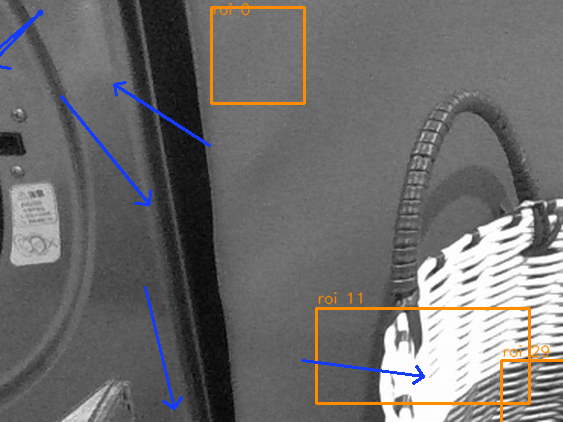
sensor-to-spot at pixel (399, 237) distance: 27.2 centimeters
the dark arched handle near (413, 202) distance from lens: 27.2 centimeters
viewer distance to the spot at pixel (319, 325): 45.7 centimeters
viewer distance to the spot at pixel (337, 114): 38.1 centimeters
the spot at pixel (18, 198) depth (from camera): 40.7 centimeters
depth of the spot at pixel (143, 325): 44.2 centimeters
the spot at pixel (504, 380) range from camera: 41.0 centimeters
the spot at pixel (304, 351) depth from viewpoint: 47.1 centimeters
